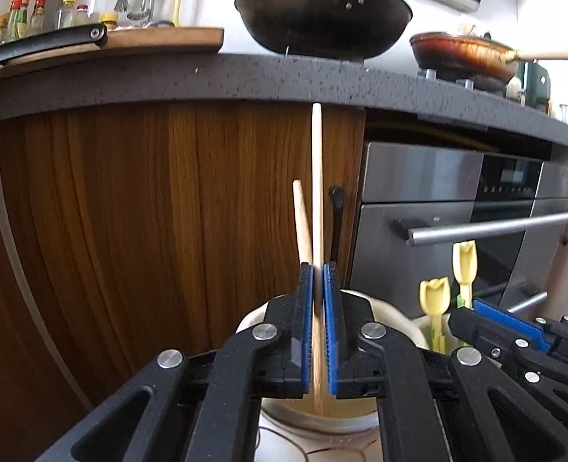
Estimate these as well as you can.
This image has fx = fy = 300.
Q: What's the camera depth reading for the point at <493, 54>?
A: 0.480 metres
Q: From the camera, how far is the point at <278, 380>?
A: 0.069 metres
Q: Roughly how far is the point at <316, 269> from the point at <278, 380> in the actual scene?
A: 0.060 metres
